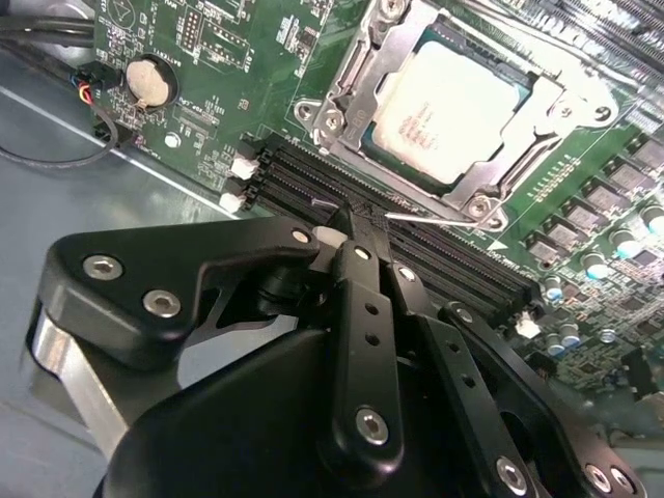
As far as I can tell, the spot at pixel 135,357 is 6.6 centimeters from the camera.
The range from the camera to the spot at pixel 107,308 is 6.4 centimeters.
The distance from the camera to the spot at pixel 198,86 is 17.6 centimeters.
Comparing how far the spot at pixel 365,216 and the spot at pixel 284,154 are from the camera, the nearer is the spot at pixel 365,216.
Of the spot at pixel 208,189 and the spot at pixel 293,120, the lower depth value goes to the spot at pixel 293,120.
